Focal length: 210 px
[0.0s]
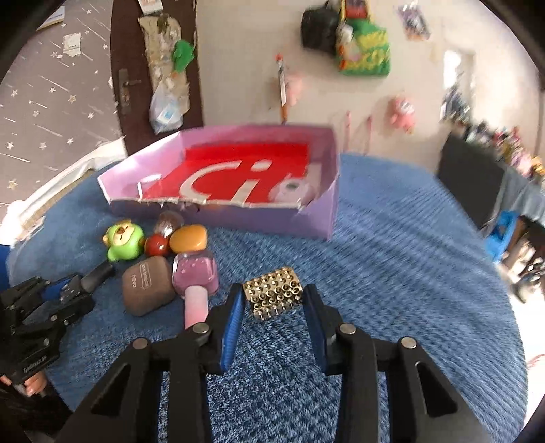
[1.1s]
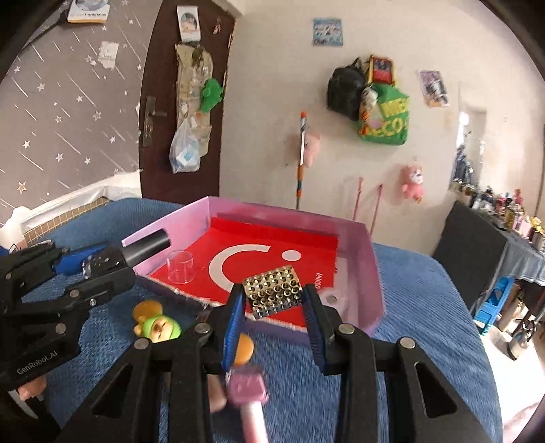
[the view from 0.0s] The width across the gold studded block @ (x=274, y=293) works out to 1.2 inches.
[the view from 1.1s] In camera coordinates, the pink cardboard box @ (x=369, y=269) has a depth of 9.8 inches.
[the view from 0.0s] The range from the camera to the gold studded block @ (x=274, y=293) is 4.3 inches.
